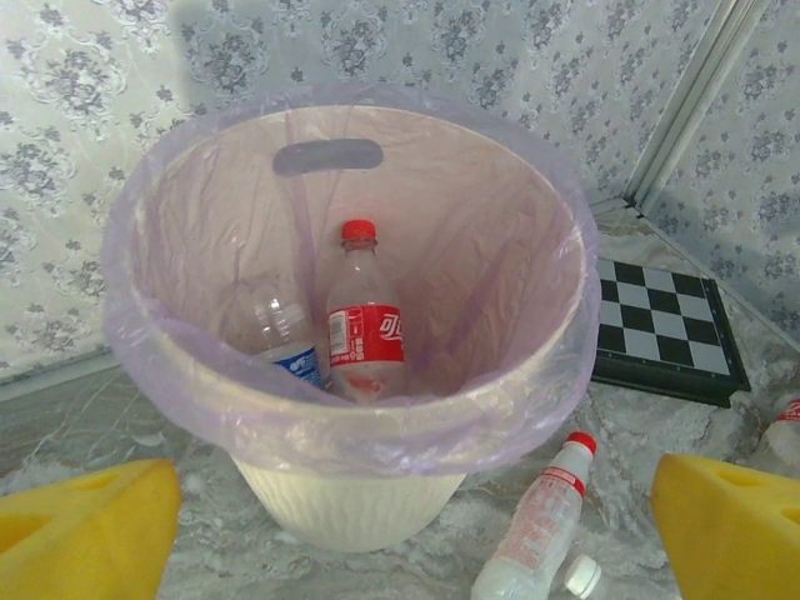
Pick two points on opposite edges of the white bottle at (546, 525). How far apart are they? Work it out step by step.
Actual size ~ 5.3 cm
Opposite edges: (516, 509), (573, 540)
Size in pixels = sqrt((573 - 516)**2 + (540 - 509)**2) = 65 px
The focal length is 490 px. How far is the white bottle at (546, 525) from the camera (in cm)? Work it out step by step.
Depth = focal length * actual size / size in pixels = 490 * 5.3 / 65 = 40.0 cm
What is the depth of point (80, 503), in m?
0.073
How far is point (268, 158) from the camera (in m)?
0.371
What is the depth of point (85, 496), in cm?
7.5
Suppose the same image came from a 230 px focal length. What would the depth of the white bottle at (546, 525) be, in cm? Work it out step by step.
Depth = focal length * actual size / size in pixels = 230 * 5.3 / 65 = 18.8 cm
